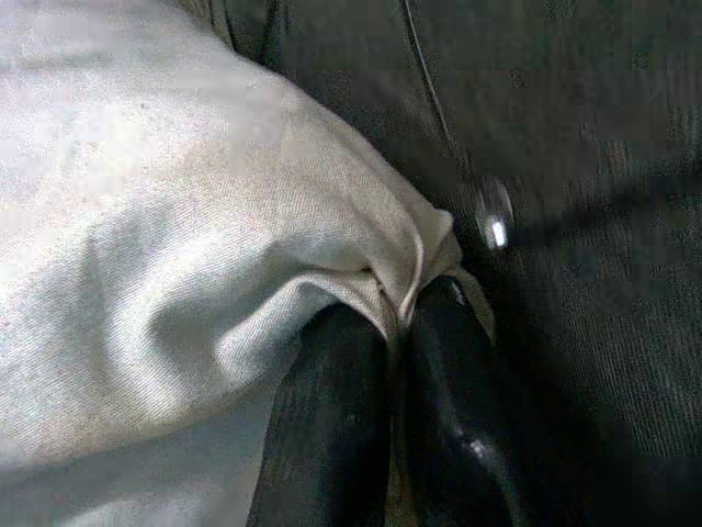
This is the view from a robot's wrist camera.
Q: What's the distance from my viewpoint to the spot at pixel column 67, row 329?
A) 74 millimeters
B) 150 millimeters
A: A
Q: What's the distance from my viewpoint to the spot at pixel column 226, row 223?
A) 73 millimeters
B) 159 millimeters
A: A
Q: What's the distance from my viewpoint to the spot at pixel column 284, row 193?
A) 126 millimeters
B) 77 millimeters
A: B
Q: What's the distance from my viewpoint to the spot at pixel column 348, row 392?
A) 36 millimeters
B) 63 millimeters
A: B
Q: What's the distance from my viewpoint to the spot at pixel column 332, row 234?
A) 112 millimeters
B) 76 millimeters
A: B
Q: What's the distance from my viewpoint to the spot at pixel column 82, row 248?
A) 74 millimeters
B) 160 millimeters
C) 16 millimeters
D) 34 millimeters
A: A
